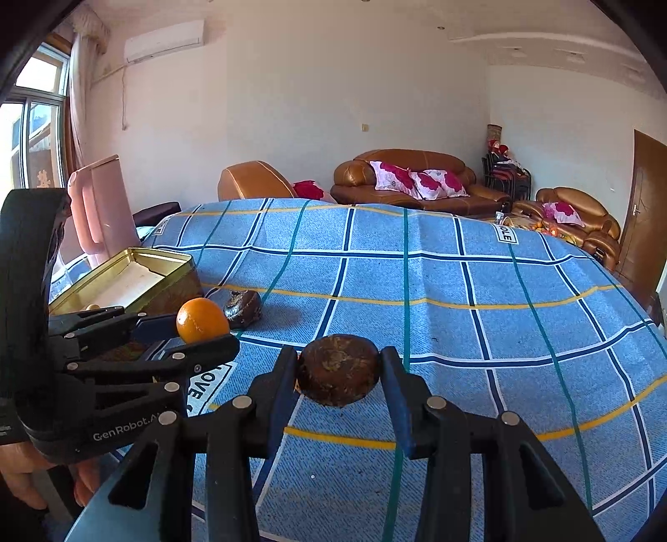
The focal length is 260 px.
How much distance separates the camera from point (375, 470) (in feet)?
0.408

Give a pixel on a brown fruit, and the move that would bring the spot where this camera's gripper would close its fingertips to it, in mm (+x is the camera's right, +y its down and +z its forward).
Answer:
(339, 375), offset (0, 0, -26)

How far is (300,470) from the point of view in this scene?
0.126 metres

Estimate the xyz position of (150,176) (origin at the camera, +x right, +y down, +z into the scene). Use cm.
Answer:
(-175.2, -104.3, 177.6)

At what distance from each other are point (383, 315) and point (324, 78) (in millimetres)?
2803

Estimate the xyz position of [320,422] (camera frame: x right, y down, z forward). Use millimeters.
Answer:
(-11, 92, 157)

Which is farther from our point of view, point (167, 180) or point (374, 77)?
point (374, 77)

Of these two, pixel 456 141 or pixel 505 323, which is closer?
pixel 505 323

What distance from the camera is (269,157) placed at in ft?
7.337

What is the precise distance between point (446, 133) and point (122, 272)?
3.832m

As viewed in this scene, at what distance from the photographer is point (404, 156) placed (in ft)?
8.420

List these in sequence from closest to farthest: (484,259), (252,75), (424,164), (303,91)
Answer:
(484,259)
(252,75)
(303,91)
(424,164)

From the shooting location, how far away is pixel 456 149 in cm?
305.4

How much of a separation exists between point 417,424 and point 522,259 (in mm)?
326

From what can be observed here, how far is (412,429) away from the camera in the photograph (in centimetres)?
6.5

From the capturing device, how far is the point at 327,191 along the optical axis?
8.693 feet

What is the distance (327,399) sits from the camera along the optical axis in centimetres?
10.1

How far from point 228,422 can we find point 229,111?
2623mm
